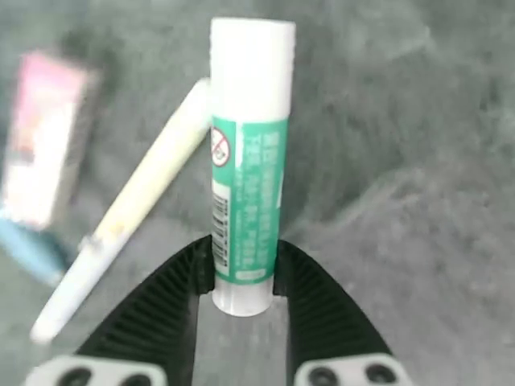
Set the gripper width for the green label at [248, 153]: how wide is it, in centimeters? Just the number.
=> 2.0
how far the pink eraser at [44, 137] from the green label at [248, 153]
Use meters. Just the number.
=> 0.068
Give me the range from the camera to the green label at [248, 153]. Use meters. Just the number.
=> 0.095
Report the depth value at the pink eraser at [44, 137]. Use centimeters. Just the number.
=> 11.4
